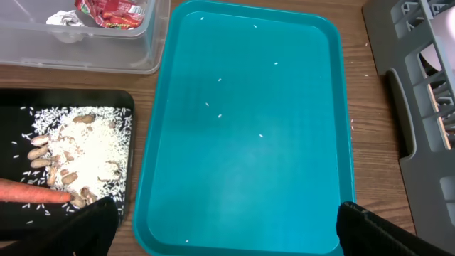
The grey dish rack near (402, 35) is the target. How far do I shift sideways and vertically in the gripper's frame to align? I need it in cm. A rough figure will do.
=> Move 28 cm right and 4 cm up.
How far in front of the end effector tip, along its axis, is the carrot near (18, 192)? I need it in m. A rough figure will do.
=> 0.15 m from the fingertips.
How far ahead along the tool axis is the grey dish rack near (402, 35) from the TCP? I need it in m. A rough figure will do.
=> About 0.33 m along the axis.
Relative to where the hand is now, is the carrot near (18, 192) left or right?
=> That's left.
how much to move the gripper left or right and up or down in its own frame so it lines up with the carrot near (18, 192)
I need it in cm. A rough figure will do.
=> Move the gripper 26 cm left and 12 cm down.
